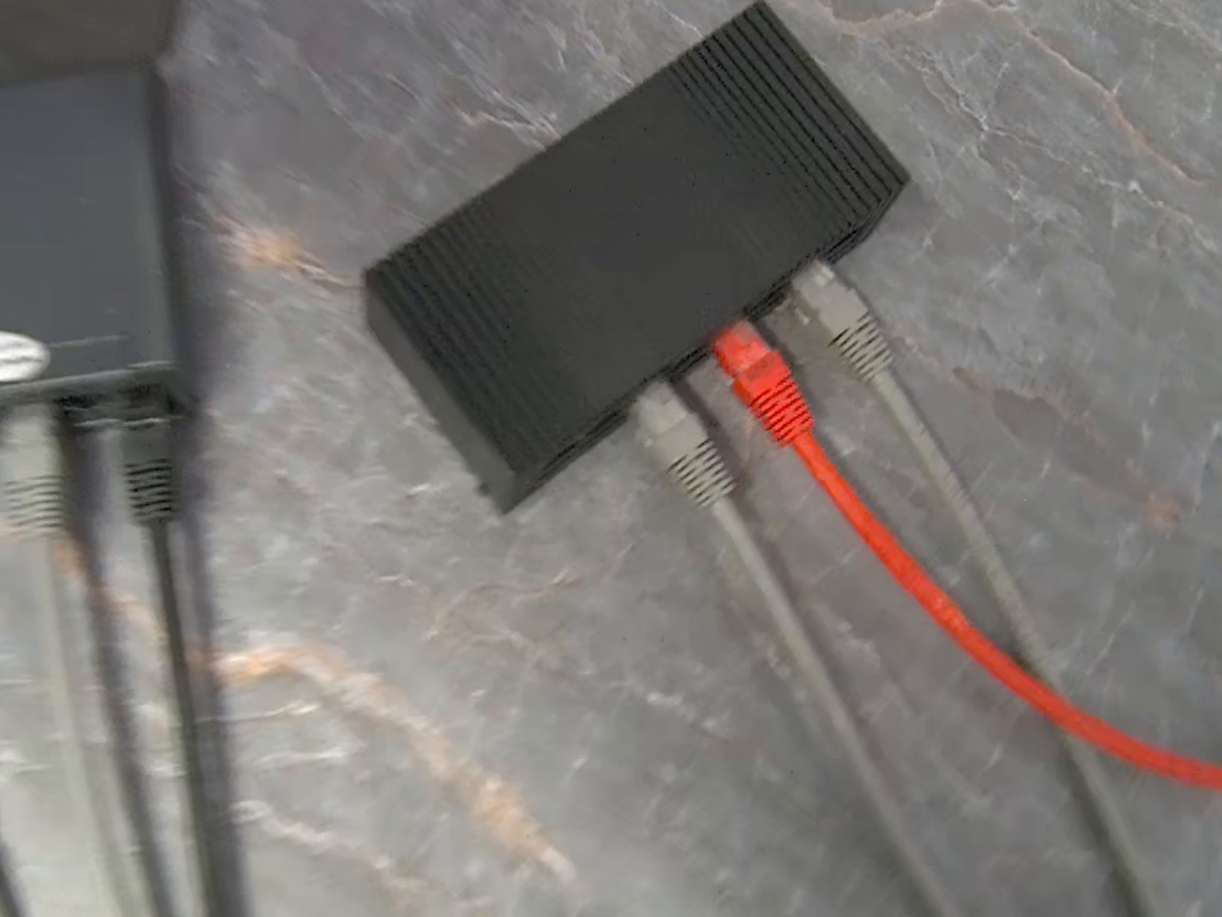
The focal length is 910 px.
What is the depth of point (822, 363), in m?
0.268
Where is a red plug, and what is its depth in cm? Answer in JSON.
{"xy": [761, 381], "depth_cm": 24.5}
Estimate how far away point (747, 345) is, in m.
0.247
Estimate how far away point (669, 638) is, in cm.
24.9
